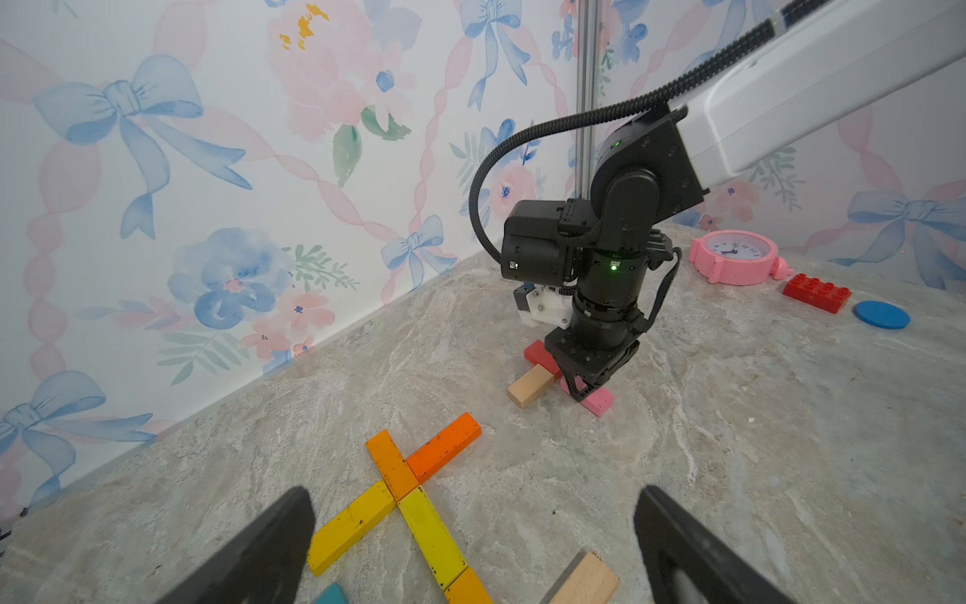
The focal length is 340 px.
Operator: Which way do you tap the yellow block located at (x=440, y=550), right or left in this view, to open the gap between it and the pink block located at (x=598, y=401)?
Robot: left
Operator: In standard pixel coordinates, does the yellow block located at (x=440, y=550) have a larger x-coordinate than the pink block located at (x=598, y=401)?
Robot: no
